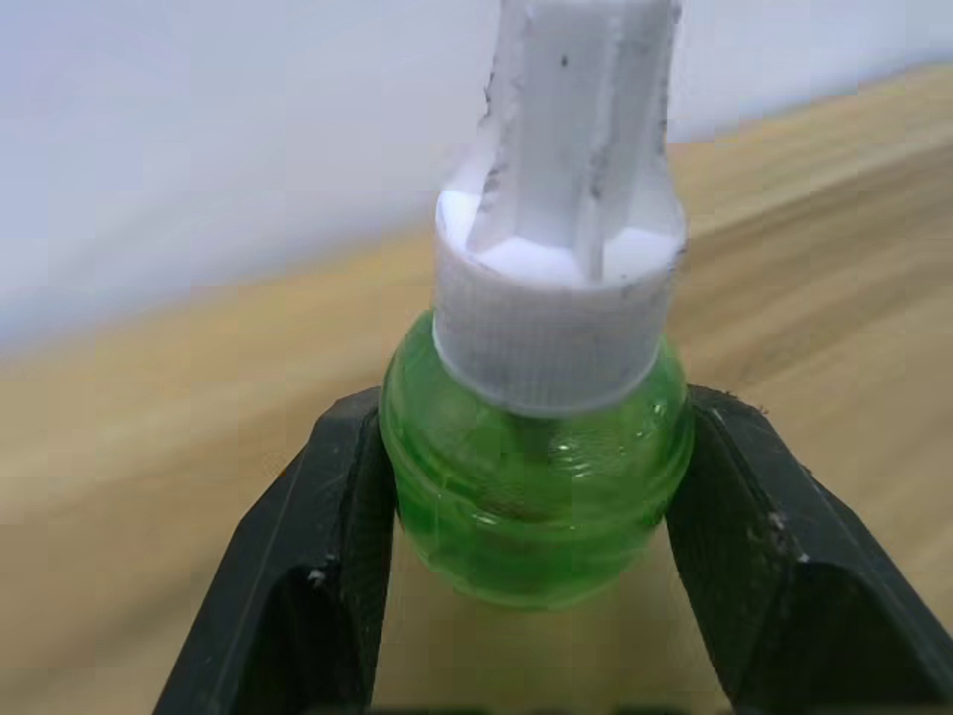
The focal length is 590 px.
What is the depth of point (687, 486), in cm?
7.9
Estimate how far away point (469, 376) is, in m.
0.06
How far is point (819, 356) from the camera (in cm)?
14.8
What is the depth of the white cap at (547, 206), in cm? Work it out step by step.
True size ≈ 2.4 cm
Edge pixels: (438, 204), (681, 210)
Size in pixels = sqrt((681 - 438)^2 + (210 - 204)^2) = 243 px
Depth = focal length * true size / size in pixels = 590 * 2.4 / 243 = 5.8 cm
